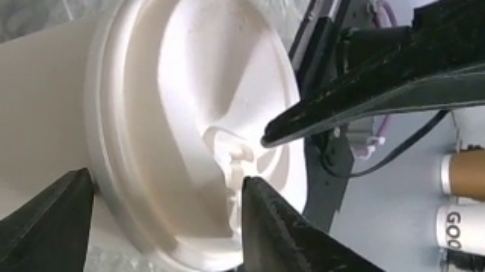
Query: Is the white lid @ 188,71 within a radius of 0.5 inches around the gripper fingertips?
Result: no
